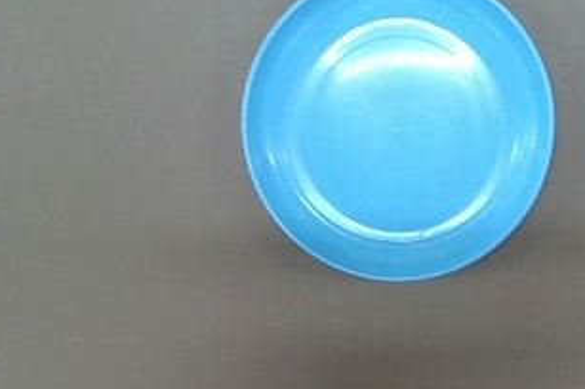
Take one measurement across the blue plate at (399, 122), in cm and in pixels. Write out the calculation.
Real size ~ 19.7 cm
Edges: (242, 122), (555, 122)
Size in the image = 555 - 242 = 313 px
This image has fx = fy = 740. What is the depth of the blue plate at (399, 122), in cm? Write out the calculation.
Distance = focal length * real size / size in the image = 740 * 19.7 / 313 = 46.6 cm
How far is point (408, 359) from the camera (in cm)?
52.5
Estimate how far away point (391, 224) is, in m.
0.496
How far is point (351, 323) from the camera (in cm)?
52.2
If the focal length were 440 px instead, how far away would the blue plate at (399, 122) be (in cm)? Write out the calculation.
Distance = focal length * real size / size in the image = 440 * 19.7 / 313 = 27.7 cm
